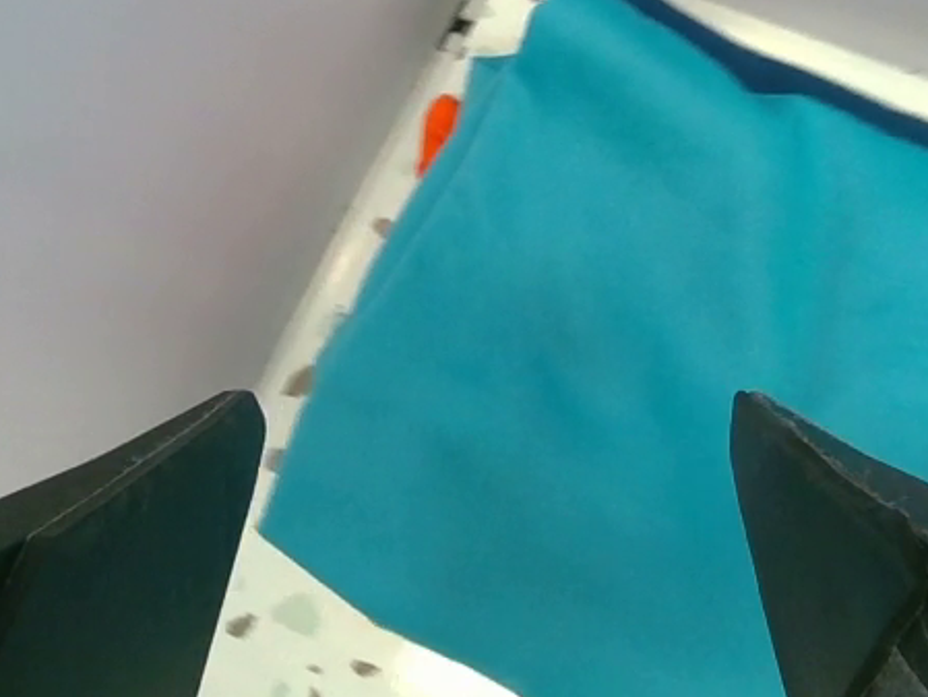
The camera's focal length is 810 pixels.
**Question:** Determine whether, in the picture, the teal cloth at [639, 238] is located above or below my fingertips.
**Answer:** above

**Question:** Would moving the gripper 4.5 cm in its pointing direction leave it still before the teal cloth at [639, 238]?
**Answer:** yep

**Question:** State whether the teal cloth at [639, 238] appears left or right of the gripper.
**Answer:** right

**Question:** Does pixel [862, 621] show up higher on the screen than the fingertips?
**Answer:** nope

